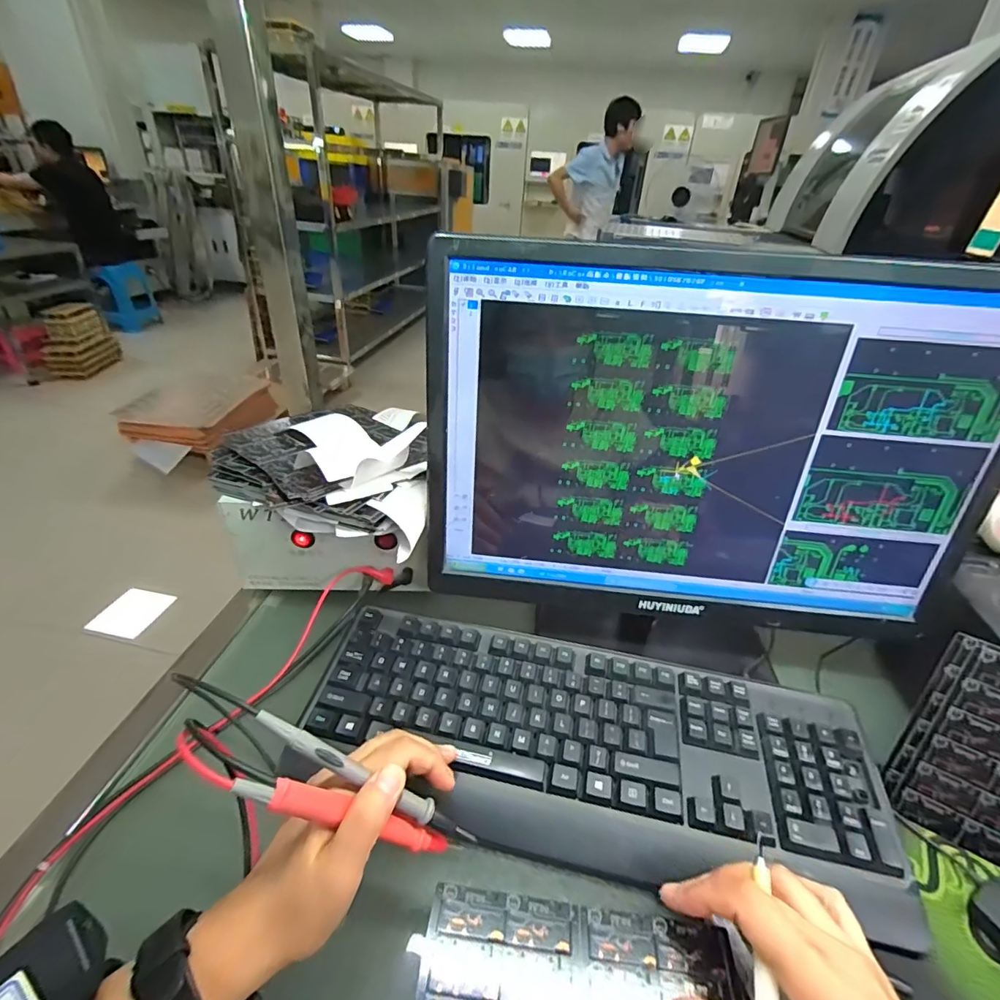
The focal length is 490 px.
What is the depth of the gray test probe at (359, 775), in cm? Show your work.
Endpoints: (254, 718), (475, 841)
Physical size ≈ 14.0 cm
Apparent size = √((475 - 254)² + (841 - 718)²) = 253 px
Depth = focal length · physical size / apparent size = 490 · 14.0 / 253 = 27.1 cm
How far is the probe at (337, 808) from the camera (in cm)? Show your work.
Endpoints: (233, 779), (446, 840)
Physical size ≈ 11.8 cm
Apparent size = √((446 - 233)² + (840 - 779)²) = 222 px
Depth = focal length · physical size / apparent size = 490 · 11.8 / 222 = 26.0 cm
